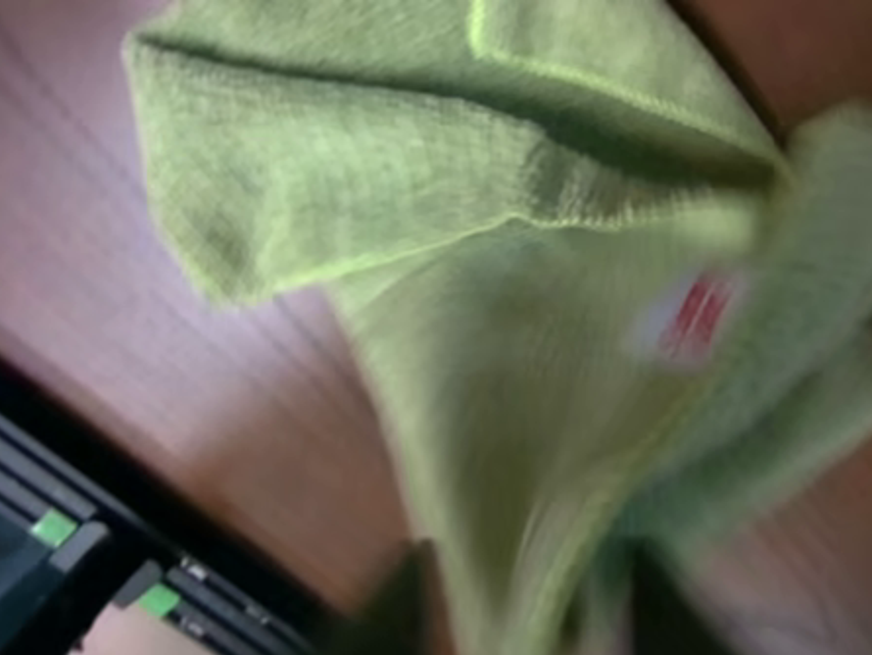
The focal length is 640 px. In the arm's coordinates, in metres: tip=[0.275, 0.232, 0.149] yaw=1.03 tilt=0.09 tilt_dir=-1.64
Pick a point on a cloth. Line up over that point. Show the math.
Cloth: at (608, 273)
Spot straight below the gripper: (553, 253)
Offset right in the image ≈ 0.020 m
Offset up in the image ≈ -0.007 m
Image right, in the arm's axes = (cos(yaw), sin(yaw)) = (cos(1.03), sin(1.03)) = (0.515, 0.857)
Image up, in the arm's axes = (-sin(yaw), cos(yaw)) = (-0.857, 0.515)
Move = offset right × image right + offset up × image up = 0.020 × (0.515, 0.857) + (-0.007) × (-0.857, 0.515) = (0.016, 0.014) m
New position = tip + move = (0.275, 0.232) + (0.016, 0.014) = (0.291, 0.246) m
Distance to move = √(0.016² + 0.014²) = 0.021 m
Lined up before moving (within 0.02 m)? 0.021 ≥ 0.02, so no
